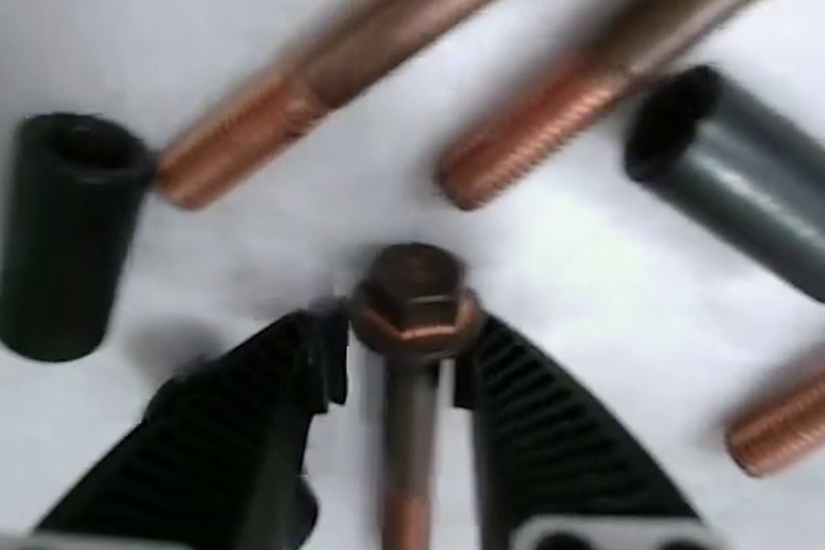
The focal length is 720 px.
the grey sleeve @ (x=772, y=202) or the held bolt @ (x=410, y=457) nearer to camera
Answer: the grey sleeve
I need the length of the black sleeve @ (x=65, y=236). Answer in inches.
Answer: around 1.4 in
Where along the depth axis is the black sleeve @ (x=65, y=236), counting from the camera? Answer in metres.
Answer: around 0.093 m
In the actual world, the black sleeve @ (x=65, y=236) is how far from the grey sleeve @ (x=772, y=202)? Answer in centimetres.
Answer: around 8.4 cm
